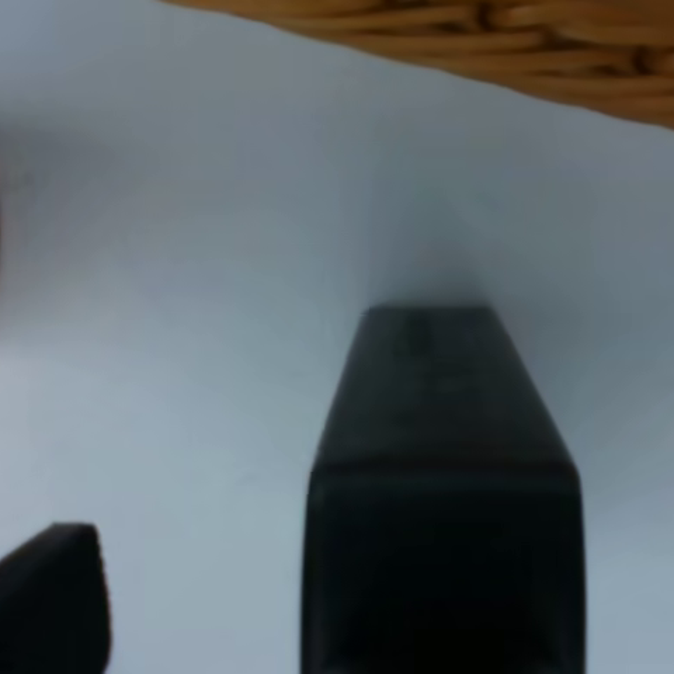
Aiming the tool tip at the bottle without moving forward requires 0 cm to the left and 2 cm up.
